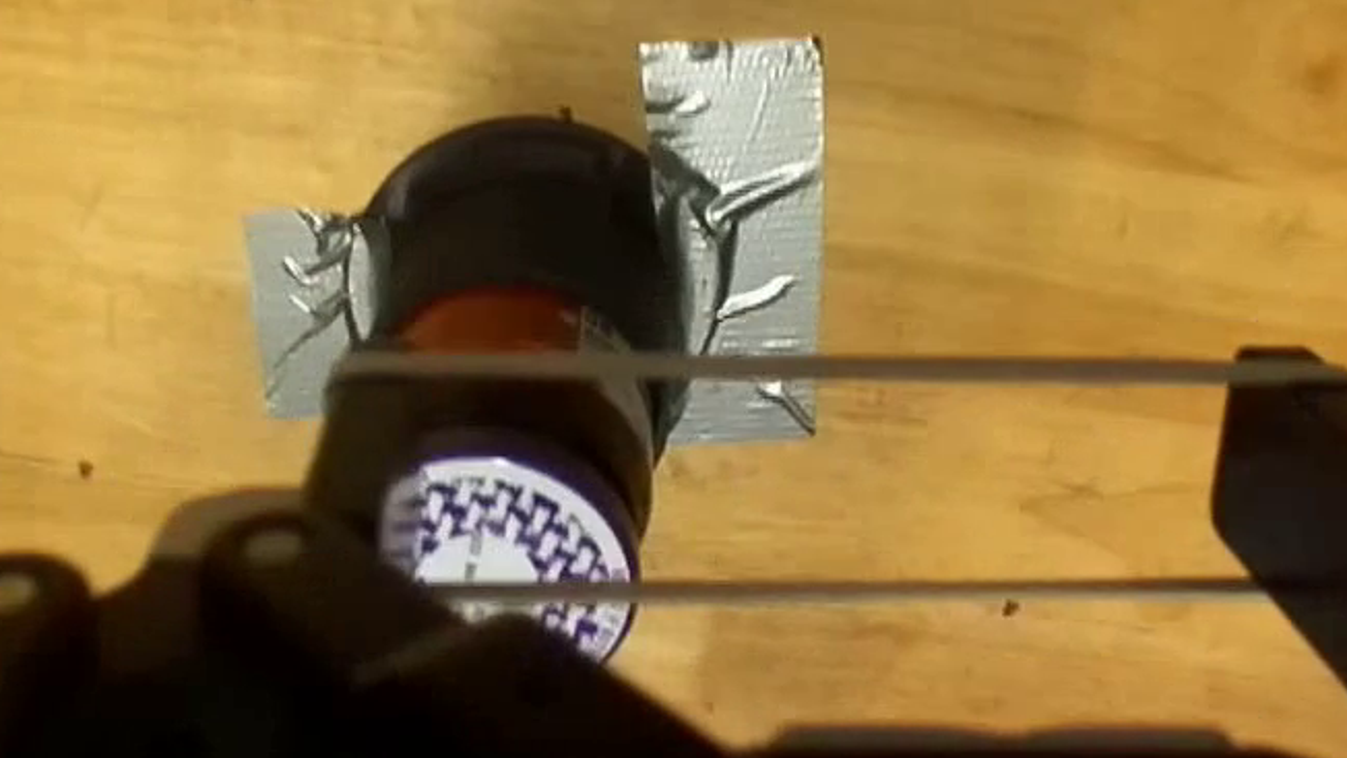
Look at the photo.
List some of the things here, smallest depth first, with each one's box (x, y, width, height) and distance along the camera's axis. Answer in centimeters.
- black cylindrical holder: [304, 118, 380, 460], 39.1 cm
- silver duct tape: [640, 37, 184, 407], 42.2 cm
- silver duct tape: [246, 209, 128, 208], 44.9 cm

